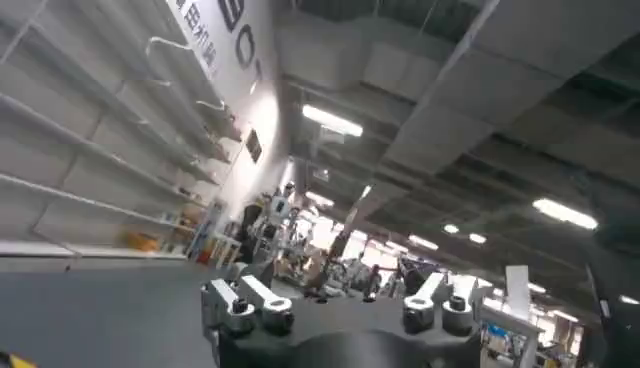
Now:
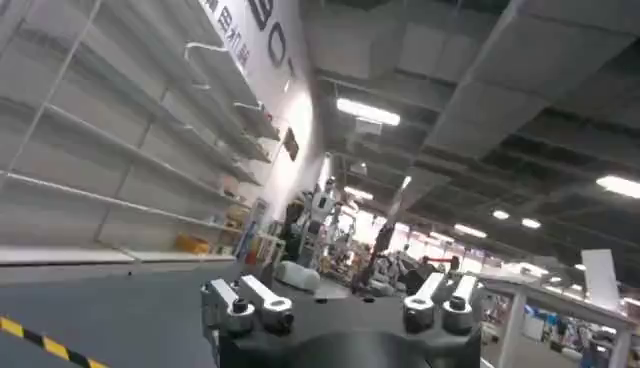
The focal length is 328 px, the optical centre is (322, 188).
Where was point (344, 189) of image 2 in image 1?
[305, 194]
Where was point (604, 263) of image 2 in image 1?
[522, 278]
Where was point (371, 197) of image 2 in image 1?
[332, 204]
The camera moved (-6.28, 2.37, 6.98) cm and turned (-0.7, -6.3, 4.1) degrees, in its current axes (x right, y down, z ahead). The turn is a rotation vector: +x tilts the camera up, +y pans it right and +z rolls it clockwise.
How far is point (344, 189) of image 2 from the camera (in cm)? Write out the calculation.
In image 1: (305, 194)
Lens distortion: small
Without the rotation = (305, 194) rotated by (0.7, 6.3, -4.1) degrees = (341, 190)
Disparity in x = 341 - 344 = -3 px, too small to triangulate
Depth by eye ≈ 818.8 cm
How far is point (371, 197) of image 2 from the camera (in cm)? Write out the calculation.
In image 1: (332, 204)
Lens distortion: small
Without the rotation = (332, 204) rotated by (0.7, 6.3, -4.1) degrees = (369, 198)
Disparity in x = 369 - 371 = -2 px, too small to triangulate
Depth by eye ≈ 810.1 cm
